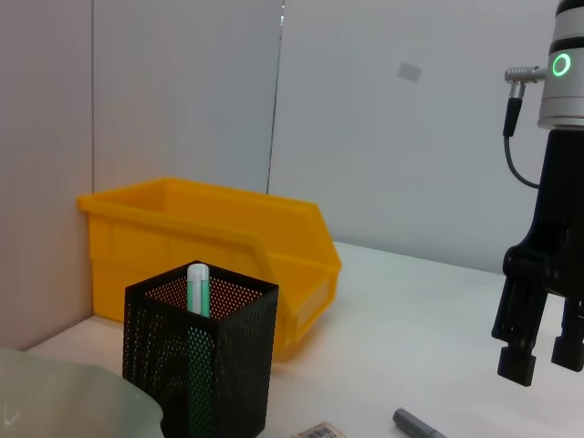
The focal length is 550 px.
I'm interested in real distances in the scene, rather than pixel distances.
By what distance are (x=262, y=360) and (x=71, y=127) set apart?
0.27 metres

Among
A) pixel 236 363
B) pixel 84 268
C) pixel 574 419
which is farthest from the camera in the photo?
pixel 84 268

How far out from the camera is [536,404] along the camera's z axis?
1.510 ft

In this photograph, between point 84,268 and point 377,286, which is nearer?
point 84,268

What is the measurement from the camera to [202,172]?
27.45 inches

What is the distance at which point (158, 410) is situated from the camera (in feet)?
1.05

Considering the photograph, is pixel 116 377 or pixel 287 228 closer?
pixel 116 377

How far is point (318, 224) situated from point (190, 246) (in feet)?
0.48

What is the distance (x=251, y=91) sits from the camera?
78.3cm

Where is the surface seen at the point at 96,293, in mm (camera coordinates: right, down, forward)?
(-180, 69, 533)

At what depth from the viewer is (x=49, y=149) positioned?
0.46 metres

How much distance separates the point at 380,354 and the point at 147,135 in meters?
0.32

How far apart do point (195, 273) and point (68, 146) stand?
0.19 m

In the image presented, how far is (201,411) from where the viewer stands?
33.1cm

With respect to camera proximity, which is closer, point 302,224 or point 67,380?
point 67,380

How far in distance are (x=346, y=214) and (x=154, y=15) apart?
1.413ft

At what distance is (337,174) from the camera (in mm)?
858

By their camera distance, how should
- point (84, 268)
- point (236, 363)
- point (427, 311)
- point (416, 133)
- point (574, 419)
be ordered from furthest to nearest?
point (416, 133), point (427, 311), point (84, 268), point (574, 419), point (236, 363)

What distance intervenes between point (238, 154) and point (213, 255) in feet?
1.13

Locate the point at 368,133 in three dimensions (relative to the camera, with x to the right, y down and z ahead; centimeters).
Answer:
(12.3, -13.1, 83.0)

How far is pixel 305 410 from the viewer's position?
1.390 ft

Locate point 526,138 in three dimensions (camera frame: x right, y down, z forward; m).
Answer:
(0.330, -0.114, 0.770)

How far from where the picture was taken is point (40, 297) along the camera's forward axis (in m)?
0.48
